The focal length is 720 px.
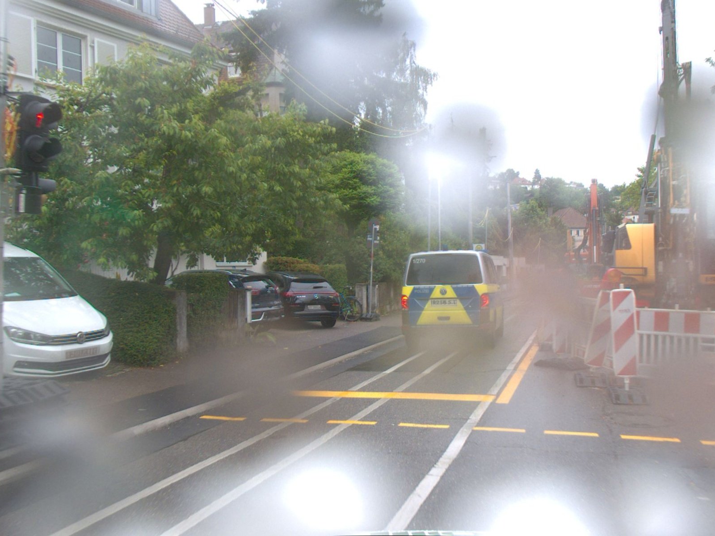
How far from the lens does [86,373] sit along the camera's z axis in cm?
1086

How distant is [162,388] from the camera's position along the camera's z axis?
9874mm

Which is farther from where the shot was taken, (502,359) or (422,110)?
(422,110)

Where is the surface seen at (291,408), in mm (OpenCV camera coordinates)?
(-770, 1571, 8530)

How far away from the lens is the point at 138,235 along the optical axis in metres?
11.9

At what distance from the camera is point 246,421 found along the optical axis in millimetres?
7796

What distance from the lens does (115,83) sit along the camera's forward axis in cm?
1134

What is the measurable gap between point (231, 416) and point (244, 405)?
0.55 m

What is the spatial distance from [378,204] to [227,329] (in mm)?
12661

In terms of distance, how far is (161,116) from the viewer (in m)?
11.4

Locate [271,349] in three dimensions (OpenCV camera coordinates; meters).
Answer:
(-1.67, 1.53, 14.27)

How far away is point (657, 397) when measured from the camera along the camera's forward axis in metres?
8.97

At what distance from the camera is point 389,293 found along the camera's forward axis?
26.3 m

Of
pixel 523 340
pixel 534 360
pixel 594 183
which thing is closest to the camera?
pixel 534 360

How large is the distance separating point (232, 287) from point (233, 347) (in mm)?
1119

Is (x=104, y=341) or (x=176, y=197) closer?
(x=104, y=341)

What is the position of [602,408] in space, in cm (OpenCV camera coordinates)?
(277, 153, 808)

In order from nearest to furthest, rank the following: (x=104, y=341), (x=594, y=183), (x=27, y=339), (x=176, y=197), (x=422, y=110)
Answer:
(x=27, y=339)
(x=104, y=341)
(x=176, y=197)
(x=594, y=183)
(x=422, y=110)

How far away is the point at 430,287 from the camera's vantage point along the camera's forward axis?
546 inches

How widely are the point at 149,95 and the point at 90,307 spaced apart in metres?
3.27

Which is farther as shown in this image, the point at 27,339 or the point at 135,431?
the point at 27,339

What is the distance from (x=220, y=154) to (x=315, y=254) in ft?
57.6

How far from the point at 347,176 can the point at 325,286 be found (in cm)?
745
